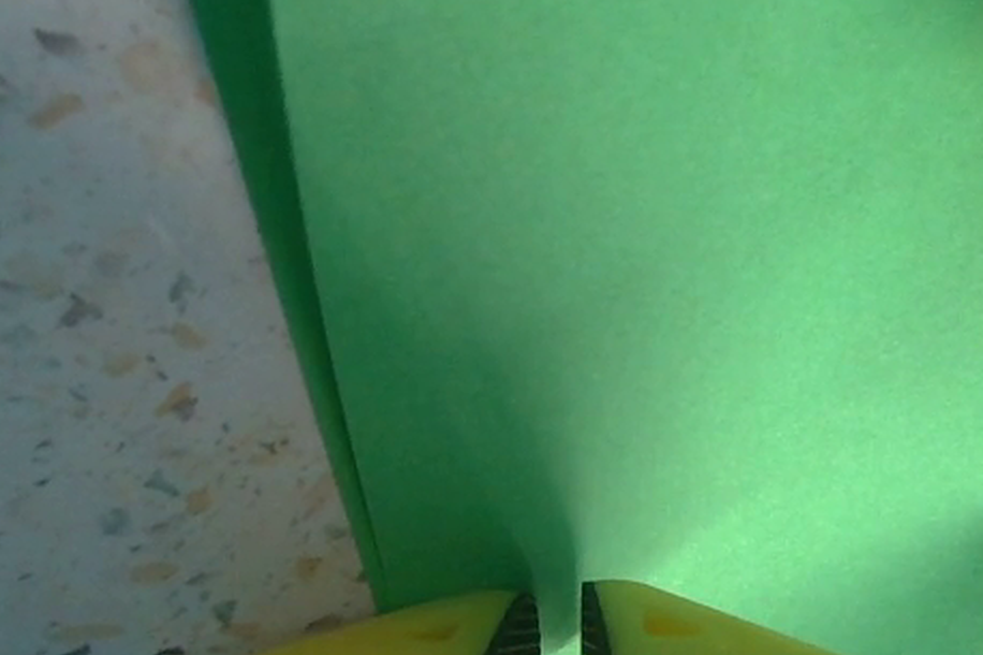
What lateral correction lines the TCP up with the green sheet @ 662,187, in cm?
1.1 centimetres to the right
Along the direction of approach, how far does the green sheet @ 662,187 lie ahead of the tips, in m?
0.007 metres
